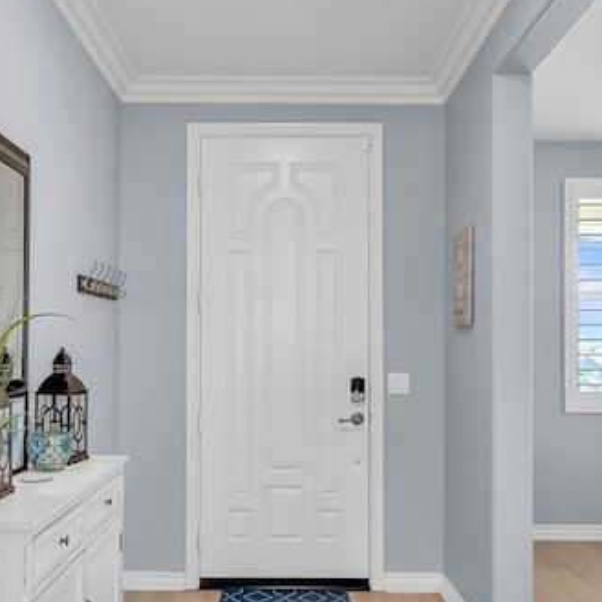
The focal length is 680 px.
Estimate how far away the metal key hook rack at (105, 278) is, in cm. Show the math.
Endpoints: (76, 280), (126, 280)
Real size ≈ 24.1 cm
Apparent size = 126 - 76 = 50 px
Distance from the camera = focal length * real size / apparent size = 680 * 24.1 / 50 = 327.8 cm
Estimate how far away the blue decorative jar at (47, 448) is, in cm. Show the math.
Endpoints: (28, 448), (71, 448)
Real size ≈ 13.7 cm
Apparent size = 71 - 28 = 43 px
Distance from the camera = focal length * real size / apparent size = 680 * 13.7 / 43 = 216.7 cm
